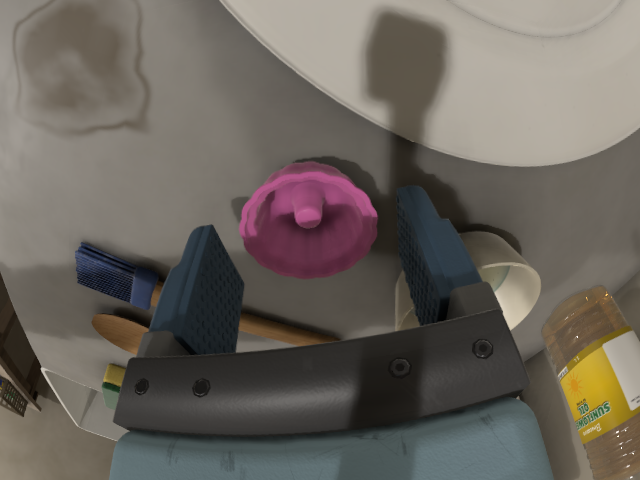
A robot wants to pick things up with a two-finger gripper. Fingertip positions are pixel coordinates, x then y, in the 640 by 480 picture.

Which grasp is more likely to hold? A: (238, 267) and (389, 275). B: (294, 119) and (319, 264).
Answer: B

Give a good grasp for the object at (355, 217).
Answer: [[225, 207], [390, 202]]

